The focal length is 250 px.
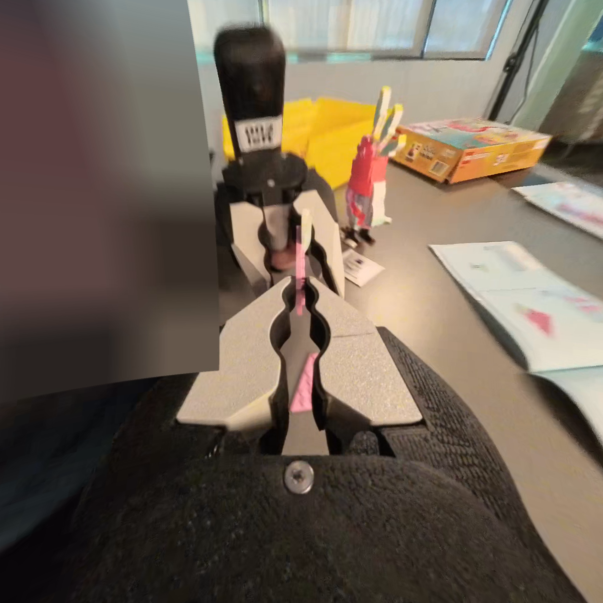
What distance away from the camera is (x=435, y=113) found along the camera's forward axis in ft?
9.11

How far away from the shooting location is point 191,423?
0.06 meters

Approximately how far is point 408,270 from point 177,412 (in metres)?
0.31

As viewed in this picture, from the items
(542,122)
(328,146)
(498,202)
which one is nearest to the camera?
(328,146)

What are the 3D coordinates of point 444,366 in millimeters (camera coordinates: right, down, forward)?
(128, 58, 227)

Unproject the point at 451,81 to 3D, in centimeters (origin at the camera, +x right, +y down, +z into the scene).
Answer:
(155.0, -226.9, 260.9)

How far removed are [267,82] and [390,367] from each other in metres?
0.20

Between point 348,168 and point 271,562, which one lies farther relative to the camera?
point 348,168

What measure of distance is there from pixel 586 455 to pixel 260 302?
0.25 m

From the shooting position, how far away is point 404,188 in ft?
1.61

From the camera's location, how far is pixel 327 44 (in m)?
2.29

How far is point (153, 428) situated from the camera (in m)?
0.06

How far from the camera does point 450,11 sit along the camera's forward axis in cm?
231.2

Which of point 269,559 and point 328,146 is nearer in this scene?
point 269,559

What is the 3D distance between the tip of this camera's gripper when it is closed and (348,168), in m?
0.42

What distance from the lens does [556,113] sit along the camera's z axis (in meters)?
2.68

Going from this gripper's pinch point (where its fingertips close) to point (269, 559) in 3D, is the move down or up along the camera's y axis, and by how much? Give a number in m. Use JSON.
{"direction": "down", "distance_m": 0.055}

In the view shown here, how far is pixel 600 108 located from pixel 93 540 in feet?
14.02

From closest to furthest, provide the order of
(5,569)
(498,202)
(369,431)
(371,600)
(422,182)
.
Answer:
(371,600) < (369,431) < (5,569) < (498,202) < (422,182)

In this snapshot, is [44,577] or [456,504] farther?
[44,577]

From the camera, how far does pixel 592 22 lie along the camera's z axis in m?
2.20

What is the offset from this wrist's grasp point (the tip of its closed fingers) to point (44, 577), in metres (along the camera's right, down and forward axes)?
(-0.216, 0.246, 0.060)

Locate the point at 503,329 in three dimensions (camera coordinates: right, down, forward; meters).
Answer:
(0.200, 0.028, 0.251)

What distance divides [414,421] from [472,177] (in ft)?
2.02

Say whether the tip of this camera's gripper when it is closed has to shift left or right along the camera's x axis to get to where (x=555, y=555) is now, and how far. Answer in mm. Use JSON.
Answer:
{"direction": "right", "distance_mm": 143}

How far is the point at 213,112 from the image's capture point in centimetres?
217.2

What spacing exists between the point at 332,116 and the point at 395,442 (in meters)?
0.71
